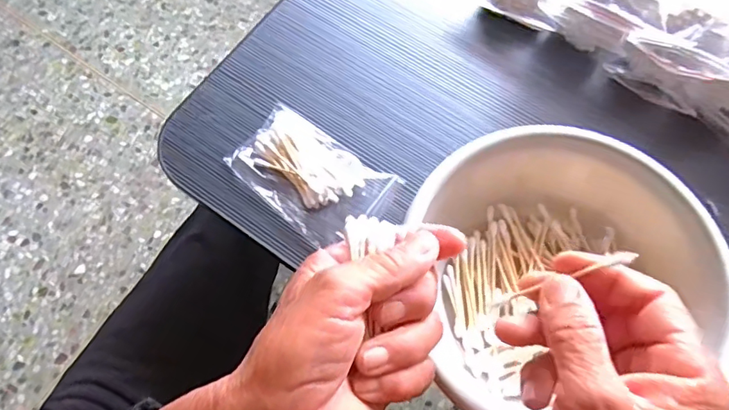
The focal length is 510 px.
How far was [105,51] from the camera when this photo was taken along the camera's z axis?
991 mm

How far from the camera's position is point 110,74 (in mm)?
968

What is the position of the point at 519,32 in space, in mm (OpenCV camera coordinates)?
(132, -149, 456)

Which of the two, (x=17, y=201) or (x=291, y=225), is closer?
(x=291, y=225)

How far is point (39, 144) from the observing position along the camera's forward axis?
911mm

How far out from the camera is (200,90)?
40.9 centimetres

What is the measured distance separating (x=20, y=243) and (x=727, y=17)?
984 millimetres

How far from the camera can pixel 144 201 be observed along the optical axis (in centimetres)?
88.4

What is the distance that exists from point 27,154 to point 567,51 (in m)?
0.913

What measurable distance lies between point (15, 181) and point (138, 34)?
1.218ft

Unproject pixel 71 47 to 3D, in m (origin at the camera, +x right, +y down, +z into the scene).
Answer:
(-0.585, -0.314, 0.986)

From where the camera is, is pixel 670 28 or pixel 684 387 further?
pixel 670 28

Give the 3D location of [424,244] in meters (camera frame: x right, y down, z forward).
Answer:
(0.028, 0.019, 0.250)

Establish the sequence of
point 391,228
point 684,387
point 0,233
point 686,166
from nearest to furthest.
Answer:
point 684,387, point 391,228, point 686,166, point 0,233

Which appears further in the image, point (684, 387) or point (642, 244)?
point (642, 244)

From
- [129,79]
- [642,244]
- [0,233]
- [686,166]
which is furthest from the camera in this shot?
[129,79]

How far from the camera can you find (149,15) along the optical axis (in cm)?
103.2

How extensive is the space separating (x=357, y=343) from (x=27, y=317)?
2.649 feet

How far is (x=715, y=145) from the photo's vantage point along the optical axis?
43.5 cm

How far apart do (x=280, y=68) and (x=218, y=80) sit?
0.174ft

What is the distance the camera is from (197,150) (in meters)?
0.389

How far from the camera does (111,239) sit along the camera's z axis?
85.7cm

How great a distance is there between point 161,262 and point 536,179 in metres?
0.341
